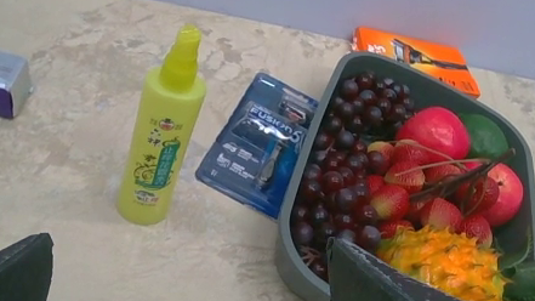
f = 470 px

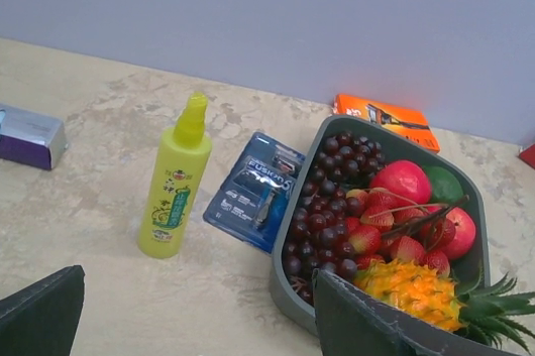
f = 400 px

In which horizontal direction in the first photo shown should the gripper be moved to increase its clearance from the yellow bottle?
Right

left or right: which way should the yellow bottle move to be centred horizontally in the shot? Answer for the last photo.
Right

